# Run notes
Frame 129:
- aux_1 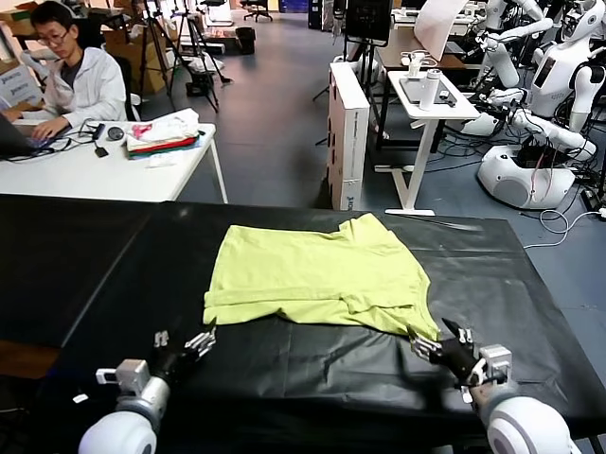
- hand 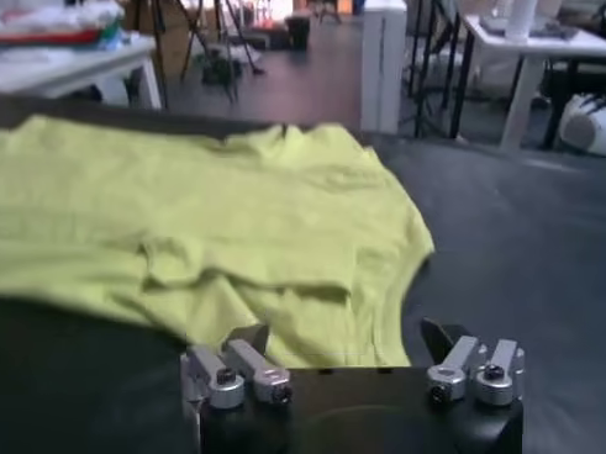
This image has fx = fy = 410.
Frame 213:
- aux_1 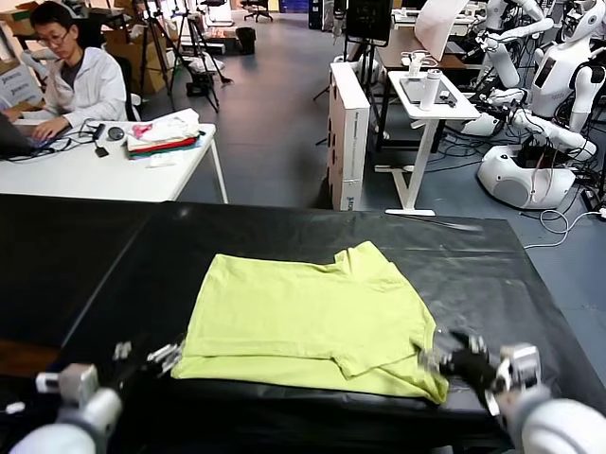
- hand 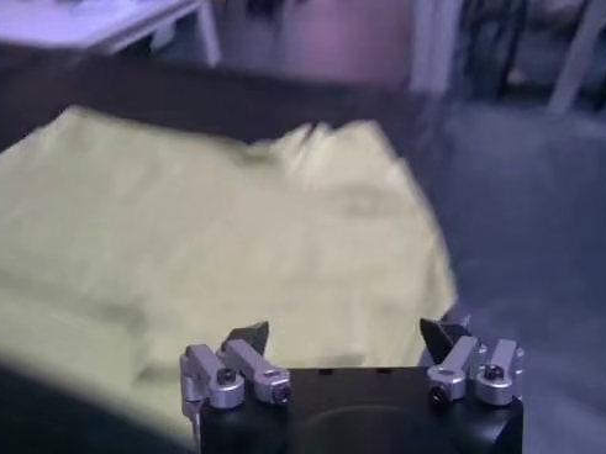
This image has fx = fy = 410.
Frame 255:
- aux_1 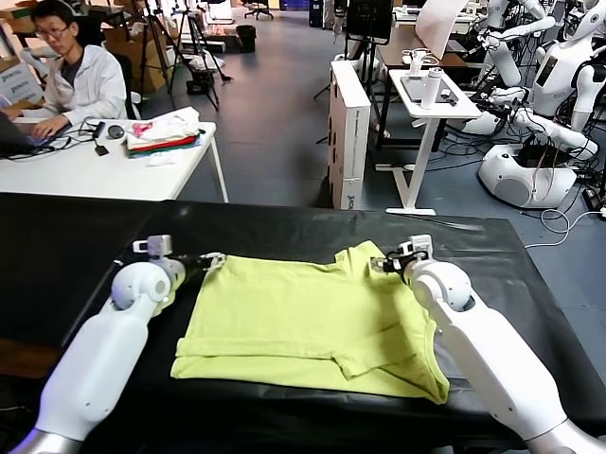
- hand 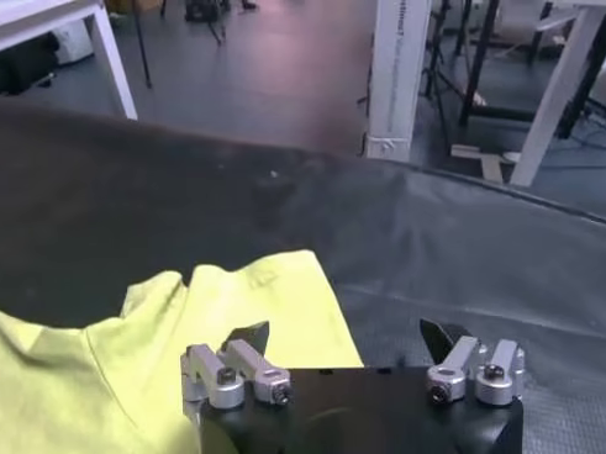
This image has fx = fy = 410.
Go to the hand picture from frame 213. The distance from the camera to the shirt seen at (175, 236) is 39.1 cm.
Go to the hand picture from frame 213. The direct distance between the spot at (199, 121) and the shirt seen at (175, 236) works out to 18.6 cm.
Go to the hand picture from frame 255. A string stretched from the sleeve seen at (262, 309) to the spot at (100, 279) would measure 12.1 cm.
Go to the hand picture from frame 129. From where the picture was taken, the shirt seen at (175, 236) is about 38.0 cm away.
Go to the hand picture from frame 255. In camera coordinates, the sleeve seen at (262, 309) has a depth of 26.9 cm.
